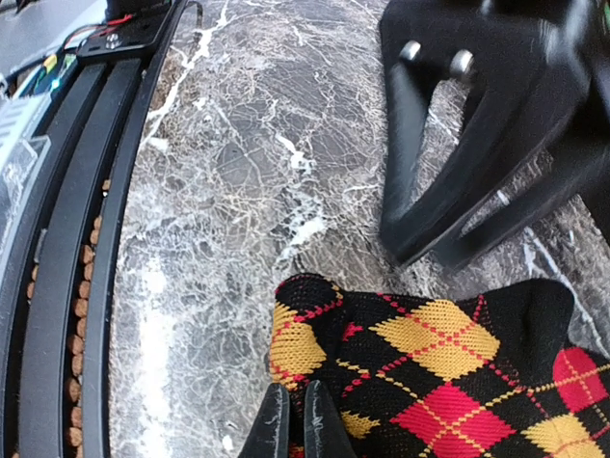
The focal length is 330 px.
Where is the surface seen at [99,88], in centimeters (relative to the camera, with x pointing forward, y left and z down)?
(19.1, 14.7, -10.2)

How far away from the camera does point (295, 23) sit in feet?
0.899

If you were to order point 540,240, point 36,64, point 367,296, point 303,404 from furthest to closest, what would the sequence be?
point 36,64
point 540,240
point 367,296
point 303,404

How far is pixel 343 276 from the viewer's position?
132 mm

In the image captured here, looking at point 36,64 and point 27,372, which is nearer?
point 27,372

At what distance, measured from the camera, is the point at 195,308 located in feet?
0.379

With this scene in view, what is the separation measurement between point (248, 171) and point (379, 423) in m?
0.123

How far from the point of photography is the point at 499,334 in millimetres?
115

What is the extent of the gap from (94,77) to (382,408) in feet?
0.871

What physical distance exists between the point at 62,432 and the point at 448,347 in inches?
5.71

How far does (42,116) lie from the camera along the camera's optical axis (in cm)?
16.2

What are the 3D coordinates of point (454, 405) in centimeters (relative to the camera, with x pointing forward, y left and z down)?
(9.6, -5.2, 6.1)

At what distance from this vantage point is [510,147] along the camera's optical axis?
0.203ft

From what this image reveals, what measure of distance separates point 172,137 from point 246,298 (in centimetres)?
10.0

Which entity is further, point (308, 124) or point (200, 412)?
point (308, 124)

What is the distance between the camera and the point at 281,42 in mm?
245

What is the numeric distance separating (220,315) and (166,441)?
50 millimetres

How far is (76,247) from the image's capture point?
0.120 m

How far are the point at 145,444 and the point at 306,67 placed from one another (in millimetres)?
242

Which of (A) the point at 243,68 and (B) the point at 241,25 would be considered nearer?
(A) the point at 243,68

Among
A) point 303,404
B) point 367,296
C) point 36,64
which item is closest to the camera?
point 303,404

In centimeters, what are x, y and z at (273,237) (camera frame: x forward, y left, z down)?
(13.8, 1.3, 0.4)

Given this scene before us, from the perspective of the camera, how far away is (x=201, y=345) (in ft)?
0.354
